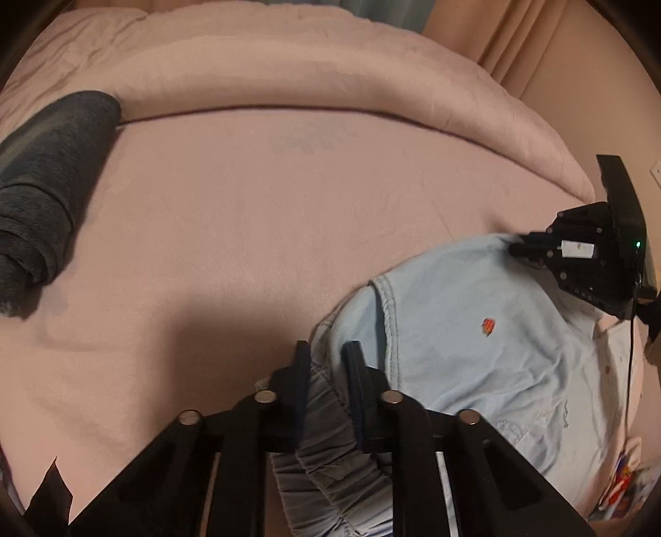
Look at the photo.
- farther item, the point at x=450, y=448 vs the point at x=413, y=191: point at x=413, y=191
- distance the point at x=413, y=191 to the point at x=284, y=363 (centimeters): 17.5
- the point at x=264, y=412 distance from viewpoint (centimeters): 7.0
